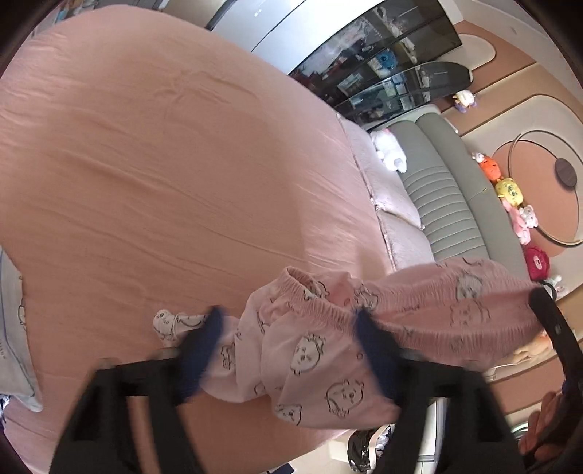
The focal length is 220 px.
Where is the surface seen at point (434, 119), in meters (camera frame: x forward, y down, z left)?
(1.066, -0.856, -0.950)

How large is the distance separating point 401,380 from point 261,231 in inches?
12.99

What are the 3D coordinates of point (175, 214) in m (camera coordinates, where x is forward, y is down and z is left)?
(0.276, -0.048, 0.152)

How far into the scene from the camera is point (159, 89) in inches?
12.62

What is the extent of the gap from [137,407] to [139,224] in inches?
8.37

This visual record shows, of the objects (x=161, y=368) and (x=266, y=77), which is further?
(x=266, y=77)

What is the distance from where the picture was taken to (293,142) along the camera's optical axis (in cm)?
58.0

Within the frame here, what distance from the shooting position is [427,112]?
110.5 centimetres

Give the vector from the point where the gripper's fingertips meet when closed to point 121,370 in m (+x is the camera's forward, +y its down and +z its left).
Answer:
(-0.074, 0.008, 0.060)

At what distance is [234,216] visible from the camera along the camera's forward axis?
1.139 ft

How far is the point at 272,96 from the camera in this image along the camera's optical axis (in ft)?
2.066

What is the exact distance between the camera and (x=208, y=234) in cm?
30.2

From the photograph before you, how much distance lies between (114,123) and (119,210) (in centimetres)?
16.9

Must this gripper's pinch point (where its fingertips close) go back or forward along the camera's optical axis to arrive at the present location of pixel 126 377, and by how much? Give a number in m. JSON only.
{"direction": "back", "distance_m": 0.076}

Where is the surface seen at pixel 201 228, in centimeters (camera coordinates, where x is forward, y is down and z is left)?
(29.8, -3.1, 12.0)

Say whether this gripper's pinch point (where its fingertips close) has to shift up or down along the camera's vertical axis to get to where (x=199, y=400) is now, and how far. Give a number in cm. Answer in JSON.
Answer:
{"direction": "down", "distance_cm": 13.8}

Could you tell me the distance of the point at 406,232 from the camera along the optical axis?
32.40 inches

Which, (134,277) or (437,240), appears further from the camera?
(437,240)

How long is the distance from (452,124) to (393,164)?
70.0cm

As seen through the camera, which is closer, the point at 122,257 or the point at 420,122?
the point at 122,257

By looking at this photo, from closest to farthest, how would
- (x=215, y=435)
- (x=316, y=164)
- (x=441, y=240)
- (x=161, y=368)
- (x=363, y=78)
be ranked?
1. (x=161, y=368)
2. (x=215, y=435)
3. (x=316, y=164)
4. (x=441, y=240)
5. (x=363, y=78)

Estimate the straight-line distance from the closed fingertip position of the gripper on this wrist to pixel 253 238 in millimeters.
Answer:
239

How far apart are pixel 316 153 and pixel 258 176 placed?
0.305m

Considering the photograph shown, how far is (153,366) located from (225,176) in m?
0.350

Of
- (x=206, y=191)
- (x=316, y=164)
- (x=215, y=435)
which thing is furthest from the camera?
(x=316, y=164)

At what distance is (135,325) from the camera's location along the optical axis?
19.4cm

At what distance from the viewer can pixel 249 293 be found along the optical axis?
0.314m
